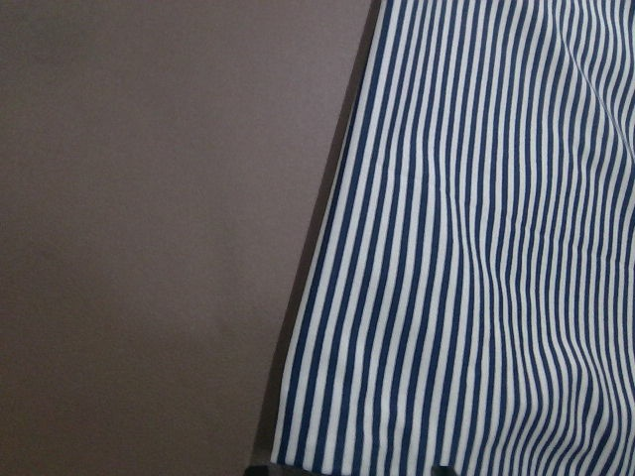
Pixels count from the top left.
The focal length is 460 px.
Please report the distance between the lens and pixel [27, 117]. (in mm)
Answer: 152
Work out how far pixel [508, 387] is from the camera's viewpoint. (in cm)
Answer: 19.7
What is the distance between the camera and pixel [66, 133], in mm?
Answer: 155
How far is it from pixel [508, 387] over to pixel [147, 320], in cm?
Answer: 14.9
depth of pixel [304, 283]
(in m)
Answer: 0.177
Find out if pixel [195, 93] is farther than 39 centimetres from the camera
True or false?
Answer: false
